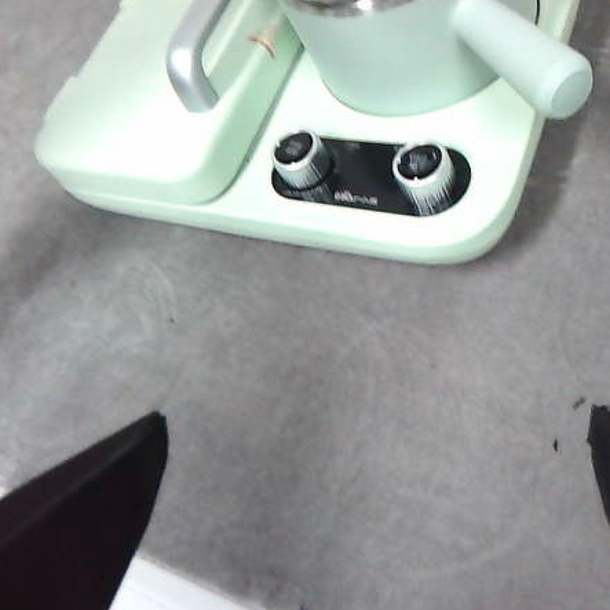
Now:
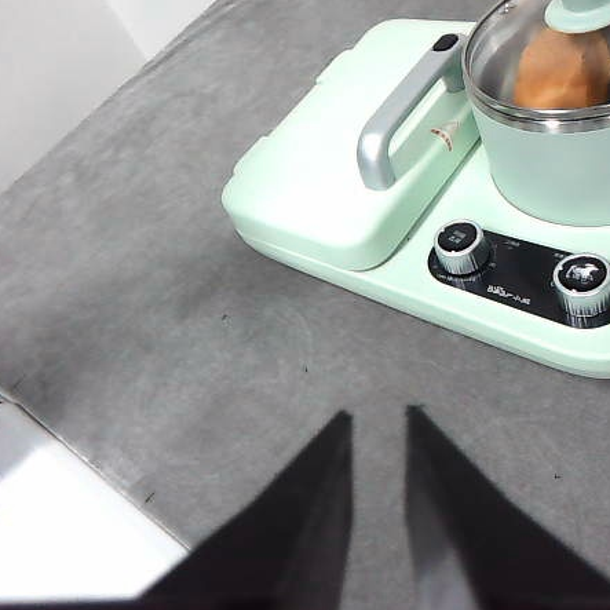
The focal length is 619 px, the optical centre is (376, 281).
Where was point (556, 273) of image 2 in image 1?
[396, 166]
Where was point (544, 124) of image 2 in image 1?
[355, 7]
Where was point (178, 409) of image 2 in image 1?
[42, 391]
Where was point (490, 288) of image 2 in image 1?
[338, 195]
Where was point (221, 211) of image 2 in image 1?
[45, 170]
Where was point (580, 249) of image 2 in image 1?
[416, 139]
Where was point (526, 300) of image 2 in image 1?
[374, 200]
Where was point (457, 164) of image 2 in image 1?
[285, 72]
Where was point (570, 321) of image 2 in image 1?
[418, 212]
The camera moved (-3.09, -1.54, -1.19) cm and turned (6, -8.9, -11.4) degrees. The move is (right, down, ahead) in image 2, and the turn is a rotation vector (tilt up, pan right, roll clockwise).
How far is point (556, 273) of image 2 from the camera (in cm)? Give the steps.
Match in image 1: (396, 166)
Lens distortion: small
Corrected for the turn = (396, 166) rotated by (-6, 8.9, 11.4) degrees = (508, 246)
Parallax in x = 508 − 556 = -48 px
Pixels from centre = 508 − 376 = 132 px
Depth = (focal length × move right − pixels from centre × move ahead) / parallax = (619 × (-3.09) − 132 × (-1.19)) / (-48) = (-1912.71 − (-157.08)) / (-48) = -1755.63 / (-48) = 36.6 cm
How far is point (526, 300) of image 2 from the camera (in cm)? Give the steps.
Match in image 1: (374, 200)
Lens distortion: small
Corrected for the turn = (374, 200) rotated by (-6, 8.9, 11.4) degrees = (480, 275)
Parallax in x = 480 − 526 = -46 px
Pixels from centre = 480 − 376 = 104 px
Depth = (focal length × move right − pixels from centre × move ahead) / parallax = (619 × (-3.09) − 104 × (-1.19)) / (-46) = (-1912.71 − (-123.76)) / (-46) = -1788.95 / (-46) = 38.9 cm
